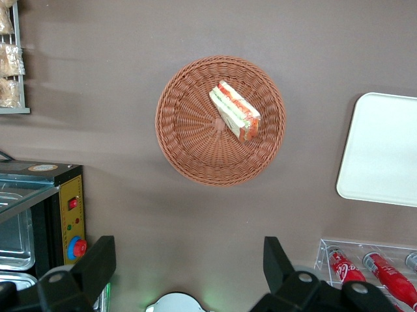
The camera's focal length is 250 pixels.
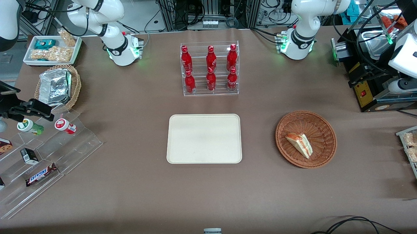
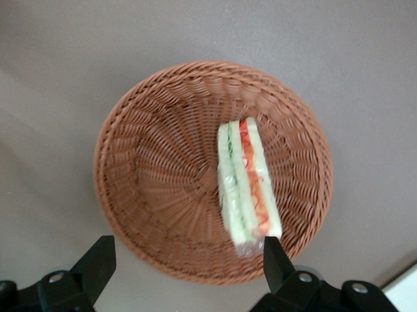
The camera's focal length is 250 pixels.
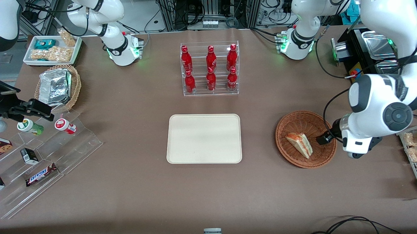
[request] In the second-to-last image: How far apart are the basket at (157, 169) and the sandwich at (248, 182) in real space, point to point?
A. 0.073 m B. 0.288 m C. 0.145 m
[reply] C. 0.145 m
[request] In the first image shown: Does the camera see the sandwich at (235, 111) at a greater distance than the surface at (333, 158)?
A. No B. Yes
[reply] A. No
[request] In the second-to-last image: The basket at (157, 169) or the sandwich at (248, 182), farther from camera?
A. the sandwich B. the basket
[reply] B. the basket
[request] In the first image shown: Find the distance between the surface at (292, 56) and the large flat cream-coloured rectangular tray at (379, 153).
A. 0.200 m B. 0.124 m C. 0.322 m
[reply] C. 0.322 m
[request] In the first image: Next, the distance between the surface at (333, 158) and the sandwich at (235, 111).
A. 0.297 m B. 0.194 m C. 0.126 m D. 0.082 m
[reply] A. 0.297 m
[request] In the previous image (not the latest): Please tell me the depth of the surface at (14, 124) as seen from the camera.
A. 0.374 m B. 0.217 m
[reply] A. 0.374 m
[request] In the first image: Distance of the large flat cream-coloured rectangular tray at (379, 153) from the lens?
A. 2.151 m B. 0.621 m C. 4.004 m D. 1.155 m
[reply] B. 0.621 m
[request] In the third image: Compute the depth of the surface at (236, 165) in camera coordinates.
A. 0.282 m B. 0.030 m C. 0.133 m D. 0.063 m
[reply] A. 0.282 m
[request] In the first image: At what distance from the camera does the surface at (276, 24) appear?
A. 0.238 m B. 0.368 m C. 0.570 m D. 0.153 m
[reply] C. 0.570 m
